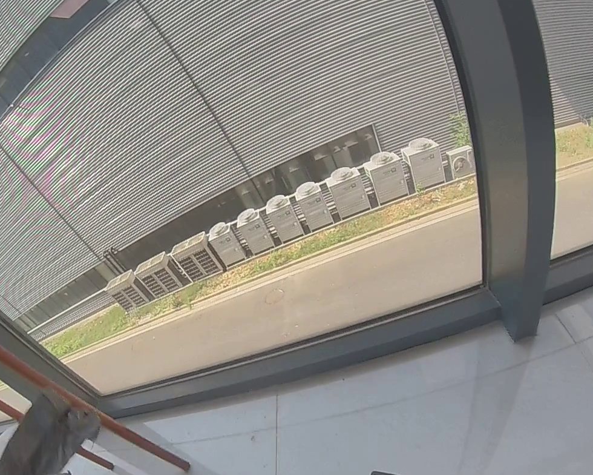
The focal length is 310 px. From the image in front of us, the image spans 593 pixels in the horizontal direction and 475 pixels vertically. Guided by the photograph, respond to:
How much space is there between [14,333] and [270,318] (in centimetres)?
89.2

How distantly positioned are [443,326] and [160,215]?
0.744 metres

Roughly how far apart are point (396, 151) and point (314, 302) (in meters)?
0.417

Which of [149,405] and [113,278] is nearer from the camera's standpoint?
[113,278]

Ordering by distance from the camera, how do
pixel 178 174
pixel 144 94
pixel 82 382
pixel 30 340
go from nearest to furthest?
1. pixel 144 94
2. pixel 178 174
3. pixel 30 340
4. pixel 82 382

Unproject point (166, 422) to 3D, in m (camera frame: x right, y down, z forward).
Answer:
(-0.417, 0.597, 0.845)

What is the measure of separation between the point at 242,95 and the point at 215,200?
0.732 feet

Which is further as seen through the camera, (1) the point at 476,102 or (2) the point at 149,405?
(2) the point at 149,405

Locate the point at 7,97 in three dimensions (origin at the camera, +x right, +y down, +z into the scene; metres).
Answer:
(-0.560, -0.341, 0.479)

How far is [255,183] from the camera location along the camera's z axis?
2.209 feet

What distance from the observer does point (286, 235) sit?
0.741 m

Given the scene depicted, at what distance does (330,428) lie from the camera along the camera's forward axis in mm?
679

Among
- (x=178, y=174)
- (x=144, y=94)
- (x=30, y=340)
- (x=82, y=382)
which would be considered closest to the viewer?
(x=144, y=94)

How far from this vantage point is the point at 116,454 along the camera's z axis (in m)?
0.781

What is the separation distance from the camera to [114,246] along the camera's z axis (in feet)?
2.313

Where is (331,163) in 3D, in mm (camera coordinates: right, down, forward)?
(72, -151, 667)

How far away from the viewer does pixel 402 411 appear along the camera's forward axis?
0.660m

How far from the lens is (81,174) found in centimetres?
60.7

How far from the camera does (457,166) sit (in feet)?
2.227

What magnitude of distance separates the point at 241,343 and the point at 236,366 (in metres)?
0.080

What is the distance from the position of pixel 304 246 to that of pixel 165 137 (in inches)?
15.22

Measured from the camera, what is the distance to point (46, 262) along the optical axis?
2.285ft

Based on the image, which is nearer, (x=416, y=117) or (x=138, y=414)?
(x=416, y=117)
